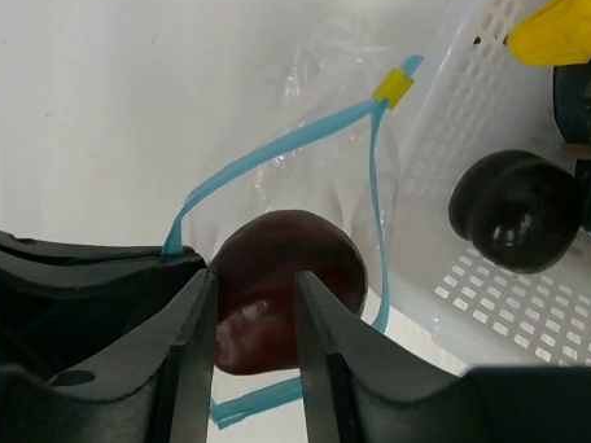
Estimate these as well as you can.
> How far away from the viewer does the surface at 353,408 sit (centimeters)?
6.1 centimeters
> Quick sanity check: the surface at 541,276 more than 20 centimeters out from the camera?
yes
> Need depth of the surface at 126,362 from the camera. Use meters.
0.079 meters
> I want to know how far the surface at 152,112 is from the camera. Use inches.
17.5 inches
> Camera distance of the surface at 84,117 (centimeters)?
48.5 centimeters
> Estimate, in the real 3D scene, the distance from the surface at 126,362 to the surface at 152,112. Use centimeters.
39.7 centimeters
